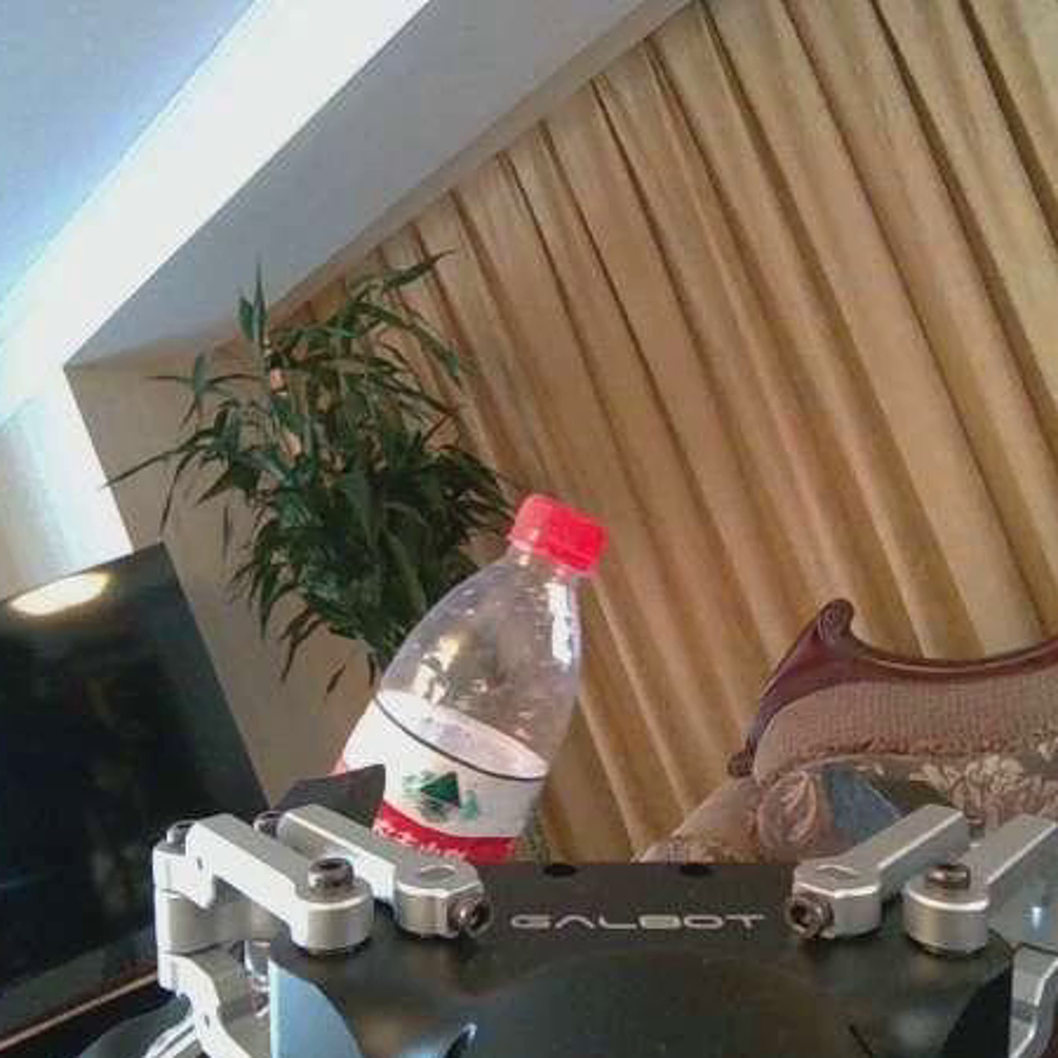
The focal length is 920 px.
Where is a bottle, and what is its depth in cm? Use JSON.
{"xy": [480, 701], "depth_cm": 30.4}
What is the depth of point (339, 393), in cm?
234.9
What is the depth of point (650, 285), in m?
2.499
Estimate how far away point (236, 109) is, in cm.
208.0
